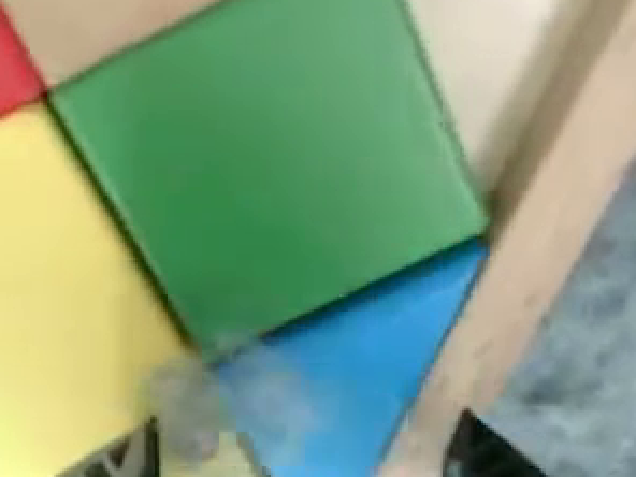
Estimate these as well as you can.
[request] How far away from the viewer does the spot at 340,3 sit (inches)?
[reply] Maybe 4 inches.
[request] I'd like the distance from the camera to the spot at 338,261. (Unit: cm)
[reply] Close to 11 centimetres.
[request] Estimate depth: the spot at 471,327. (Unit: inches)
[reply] The camera is 5 inches from the spot at 471,327.
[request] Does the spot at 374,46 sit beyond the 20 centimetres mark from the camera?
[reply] no
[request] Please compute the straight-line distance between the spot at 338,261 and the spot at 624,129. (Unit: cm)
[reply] Around 3 centimetres.
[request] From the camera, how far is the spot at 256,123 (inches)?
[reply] It's 4 inches away.
